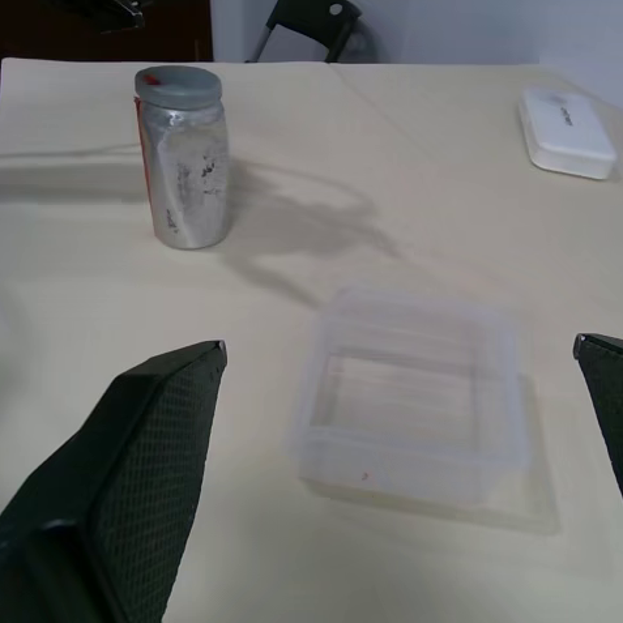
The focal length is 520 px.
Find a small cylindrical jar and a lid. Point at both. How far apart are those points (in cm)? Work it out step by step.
Small cylindrical jar: at (182, 123), depth ≈ 29.9 cm
Lid: at (167, 86), depth ≈ 29.3 cm
Difference in the image plane ≈ 2.0 cm
Depth difference = 29.9 − 29.3 = 0.6 cm
Distance = √(difference in the image plane² + depth difference²) = √(2.0² + 0.6²) = 2.1 cm
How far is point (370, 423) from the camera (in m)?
0.273
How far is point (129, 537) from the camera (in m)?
0.062
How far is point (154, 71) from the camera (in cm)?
30.1
